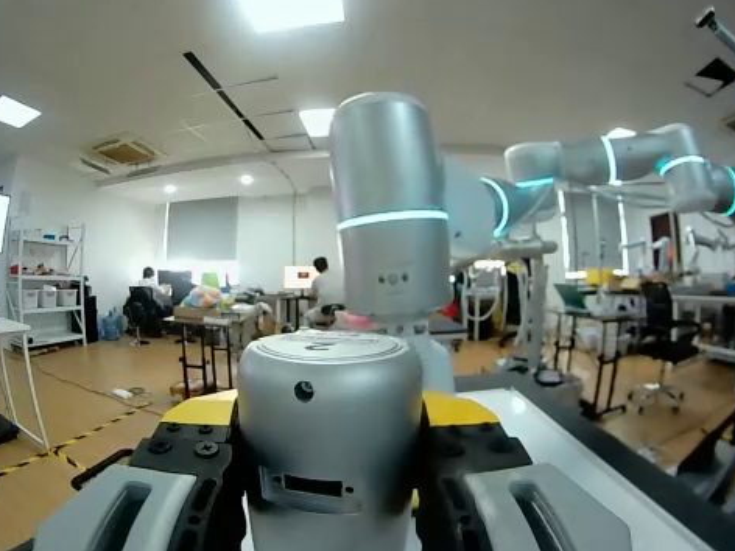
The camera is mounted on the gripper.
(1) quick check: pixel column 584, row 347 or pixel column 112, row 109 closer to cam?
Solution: I'd say pixel column 112, row 109.
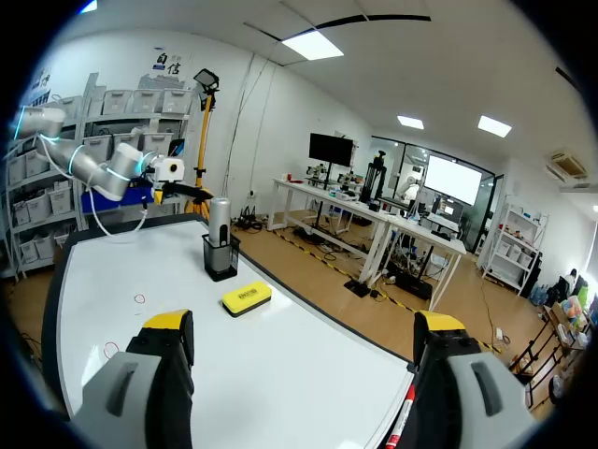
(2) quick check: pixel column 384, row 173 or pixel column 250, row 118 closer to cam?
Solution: I'd say pixel column 250, row 118.
